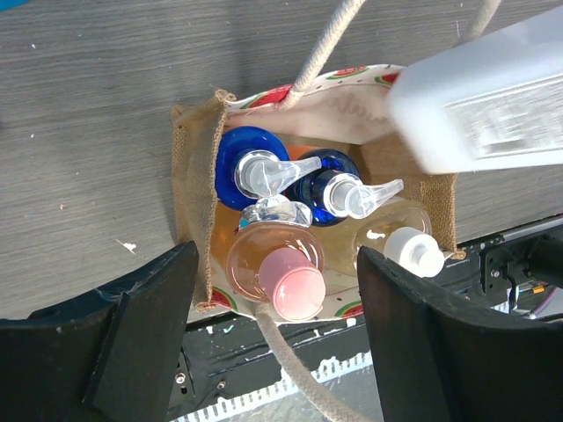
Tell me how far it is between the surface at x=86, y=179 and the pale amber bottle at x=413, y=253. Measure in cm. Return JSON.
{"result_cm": 28.6}
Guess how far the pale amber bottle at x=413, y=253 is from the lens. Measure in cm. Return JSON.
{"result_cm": 21.5}
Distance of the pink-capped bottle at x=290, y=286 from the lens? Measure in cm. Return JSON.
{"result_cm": 16.9}
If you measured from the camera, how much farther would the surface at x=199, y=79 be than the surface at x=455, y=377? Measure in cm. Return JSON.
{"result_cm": 25.7}
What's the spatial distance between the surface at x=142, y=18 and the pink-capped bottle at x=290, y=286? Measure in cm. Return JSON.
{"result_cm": 27.6}
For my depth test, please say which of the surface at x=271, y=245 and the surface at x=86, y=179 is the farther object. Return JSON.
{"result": "surface at x=86, y=179"}
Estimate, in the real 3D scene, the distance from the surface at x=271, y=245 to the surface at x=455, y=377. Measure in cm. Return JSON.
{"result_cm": 13.7}
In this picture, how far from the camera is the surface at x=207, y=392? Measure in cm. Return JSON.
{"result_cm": 39.5}
